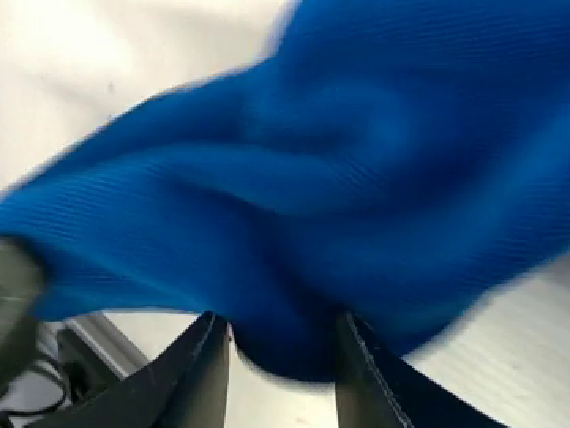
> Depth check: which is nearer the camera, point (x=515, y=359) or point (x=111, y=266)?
point (x=111, y=266)
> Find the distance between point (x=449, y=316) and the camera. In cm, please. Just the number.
13.6
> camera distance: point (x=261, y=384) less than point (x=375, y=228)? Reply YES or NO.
NO
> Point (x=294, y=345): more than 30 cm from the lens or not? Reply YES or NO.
NO
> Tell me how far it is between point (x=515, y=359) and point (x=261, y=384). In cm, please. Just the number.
14.9
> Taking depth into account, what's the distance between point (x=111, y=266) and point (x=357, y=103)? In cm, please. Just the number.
6.6
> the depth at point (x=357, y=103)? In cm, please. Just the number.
14.2
